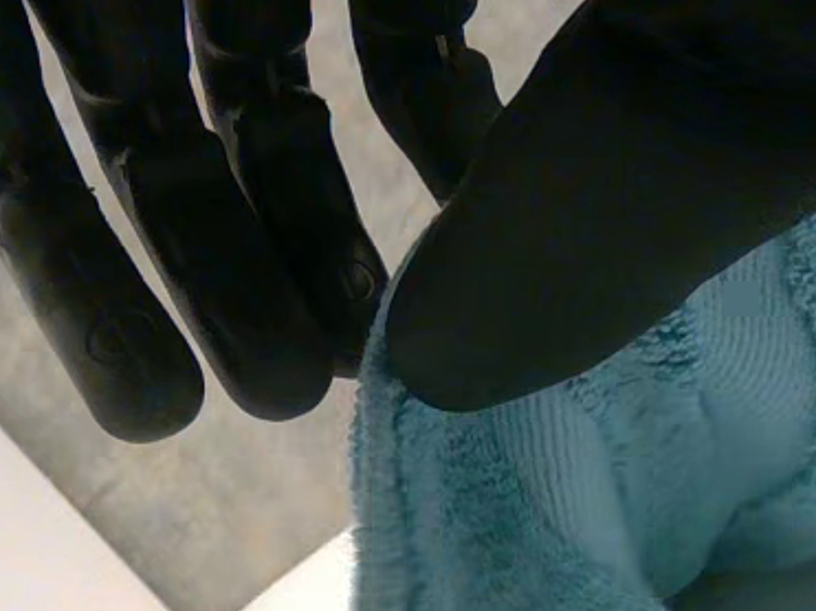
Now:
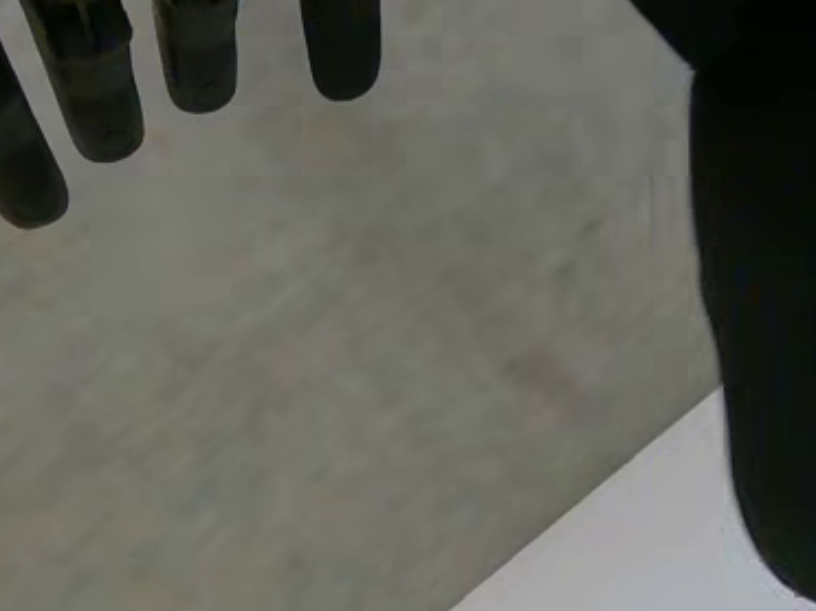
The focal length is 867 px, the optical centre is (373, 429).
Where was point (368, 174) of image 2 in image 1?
out of view
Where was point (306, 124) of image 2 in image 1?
out of view
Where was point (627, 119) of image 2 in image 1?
out of view
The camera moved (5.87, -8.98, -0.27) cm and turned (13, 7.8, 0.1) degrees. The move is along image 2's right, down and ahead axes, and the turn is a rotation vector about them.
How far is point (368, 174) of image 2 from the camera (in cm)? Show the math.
Same point in image 1: out of view, so can't triangulate
Depth by eye ≈ 64.9 cm
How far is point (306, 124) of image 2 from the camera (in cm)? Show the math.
Same point in image 1: out of view, so can't triangulate
Depth by eye ≈ 64.0 cm
